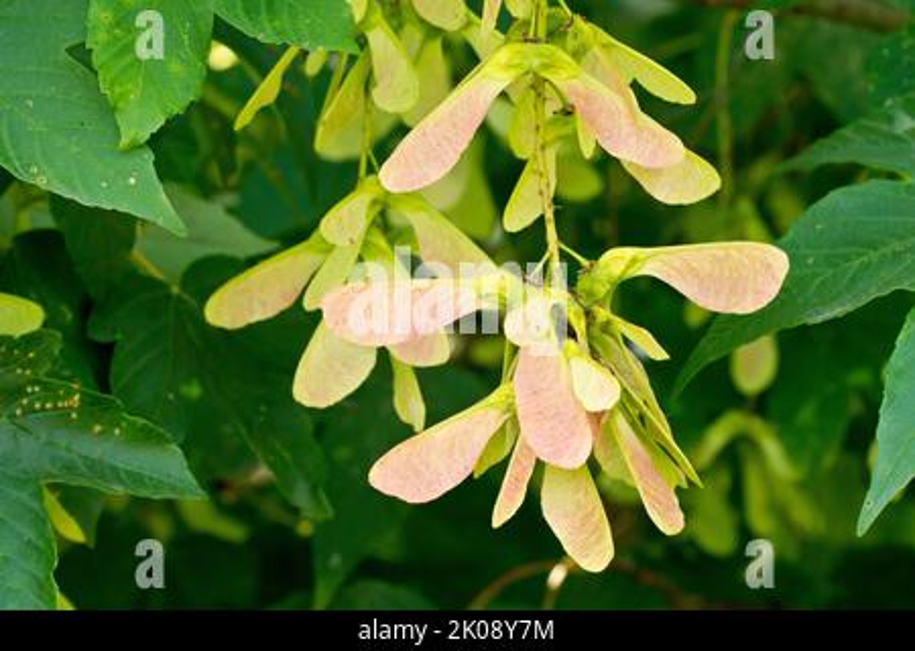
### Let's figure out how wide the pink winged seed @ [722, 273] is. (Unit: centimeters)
1.2 cm

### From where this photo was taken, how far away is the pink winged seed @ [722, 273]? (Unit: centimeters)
55.4 cm

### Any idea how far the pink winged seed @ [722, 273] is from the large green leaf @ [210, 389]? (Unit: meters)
0.187 m

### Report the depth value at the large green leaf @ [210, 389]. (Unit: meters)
0.706 m

